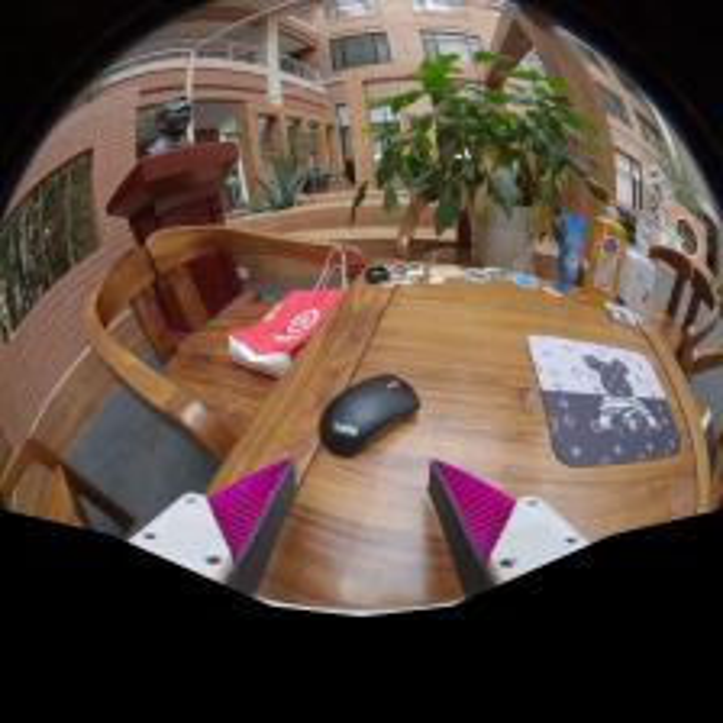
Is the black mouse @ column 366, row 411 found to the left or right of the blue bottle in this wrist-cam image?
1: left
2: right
1
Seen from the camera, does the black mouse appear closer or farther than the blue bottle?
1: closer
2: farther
1
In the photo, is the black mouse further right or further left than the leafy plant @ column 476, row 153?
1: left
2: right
1
